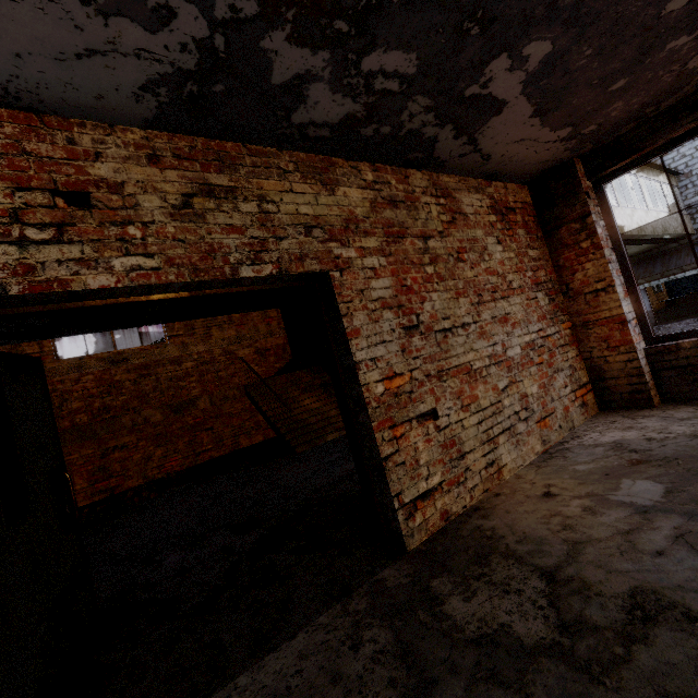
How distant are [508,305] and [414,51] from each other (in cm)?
267

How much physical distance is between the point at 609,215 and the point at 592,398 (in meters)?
2.35

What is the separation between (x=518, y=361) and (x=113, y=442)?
386 inches

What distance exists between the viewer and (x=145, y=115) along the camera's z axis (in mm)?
2078

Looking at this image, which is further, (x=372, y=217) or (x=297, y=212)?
(x=372, y=217)

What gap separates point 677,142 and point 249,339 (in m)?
10.6

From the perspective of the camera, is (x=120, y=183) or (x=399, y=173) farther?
(x=399, y=173)

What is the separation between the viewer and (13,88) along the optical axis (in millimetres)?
1729

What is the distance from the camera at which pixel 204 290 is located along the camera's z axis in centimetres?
237

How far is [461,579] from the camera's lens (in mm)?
2133

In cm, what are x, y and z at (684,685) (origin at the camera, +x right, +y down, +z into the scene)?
(121, 121, 126)

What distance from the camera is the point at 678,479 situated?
2.55 m

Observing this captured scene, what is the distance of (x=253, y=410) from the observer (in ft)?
36.6

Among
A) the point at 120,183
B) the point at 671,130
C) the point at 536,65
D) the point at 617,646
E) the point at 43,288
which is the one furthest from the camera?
the point at 671,130

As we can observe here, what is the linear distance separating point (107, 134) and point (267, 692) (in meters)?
3.14

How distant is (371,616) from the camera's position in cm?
204

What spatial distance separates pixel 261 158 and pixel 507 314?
2964mm

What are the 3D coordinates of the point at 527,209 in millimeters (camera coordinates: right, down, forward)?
(2393, -1866, 4684)

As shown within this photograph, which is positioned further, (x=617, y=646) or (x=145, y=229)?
(x=145, y=229)

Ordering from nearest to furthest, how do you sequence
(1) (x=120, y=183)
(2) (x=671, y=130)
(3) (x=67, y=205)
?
(3) (x=67, y=205) < (1) (x=120, y=183) < (2) (x=671, y=130)

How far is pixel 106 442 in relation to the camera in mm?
8984

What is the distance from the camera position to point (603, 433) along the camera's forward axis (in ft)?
12.5

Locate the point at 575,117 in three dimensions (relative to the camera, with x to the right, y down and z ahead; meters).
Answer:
(2.22, -2.27, 3.43)
